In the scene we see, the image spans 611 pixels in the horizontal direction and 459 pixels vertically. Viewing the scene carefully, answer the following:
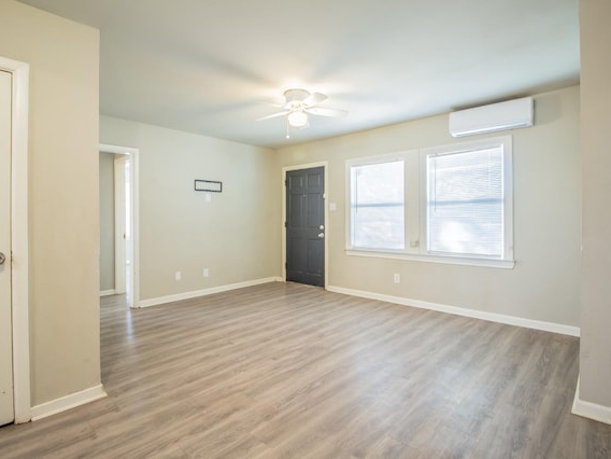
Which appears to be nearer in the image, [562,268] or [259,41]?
[259,41]

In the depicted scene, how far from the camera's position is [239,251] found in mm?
5594

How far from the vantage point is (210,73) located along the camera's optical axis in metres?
2.89

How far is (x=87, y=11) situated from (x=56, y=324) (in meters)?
2.00

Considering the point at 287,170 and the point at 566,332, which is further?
the point at 287,170

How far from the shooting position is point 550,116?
331cm

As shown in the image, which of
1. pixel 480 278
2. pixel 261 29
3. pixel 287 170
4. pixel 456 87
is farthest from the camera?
pixel 287 170

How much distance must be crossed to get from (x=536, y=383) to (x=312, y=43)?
3018mm

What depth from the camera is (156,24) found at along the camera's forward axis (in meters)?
2.16

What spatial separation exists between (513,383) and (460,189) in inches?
91.5

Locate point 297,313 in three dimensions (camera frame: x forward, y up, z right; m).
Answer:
(4.09, -1.08, -0.10)

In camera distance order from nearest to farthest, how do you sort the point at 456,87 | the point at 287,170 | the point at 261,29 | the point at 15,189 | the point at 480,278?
1. the point at 15,189
2. the point at 261,29
3. the point at 456,87
4. the point at 480,278
5. the point at 287,170

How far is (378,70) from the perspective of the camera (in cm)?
281

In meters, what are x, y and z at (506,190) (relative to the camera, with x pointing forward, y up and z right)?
(3.59, 0.45, 2.28)

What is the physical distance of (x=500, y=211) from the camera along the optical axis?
3.65 meters

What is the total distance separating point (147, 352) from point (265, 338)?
1.08 m

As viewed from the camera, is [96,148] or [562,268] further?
[562,268]

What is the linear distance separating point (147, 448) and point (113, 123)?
12.7 ft

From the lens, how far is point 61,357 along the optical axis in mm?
2060

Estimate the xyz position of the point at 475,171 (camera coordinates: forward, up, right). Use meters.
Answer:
(3.83, 0.70, 2.06)

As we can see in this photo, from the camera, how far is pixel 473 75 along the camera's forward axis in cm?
295

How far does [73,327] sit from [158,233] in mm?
2599

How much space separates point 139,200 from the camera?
436cm
